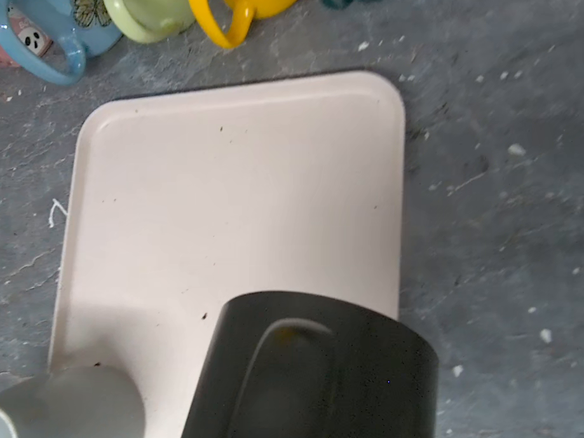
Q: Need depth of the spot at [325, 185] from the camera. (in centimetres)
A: Roughly 30.8 cm
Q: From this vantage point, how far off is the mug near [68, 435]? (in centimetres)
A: Roughly 24.1 cm
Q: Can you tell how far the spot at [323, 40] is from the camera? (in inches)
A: Roughly 13.3 in
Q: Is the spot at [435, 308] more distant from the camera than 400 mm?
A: Nope
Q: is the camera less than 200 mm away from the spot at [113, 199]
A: Nope
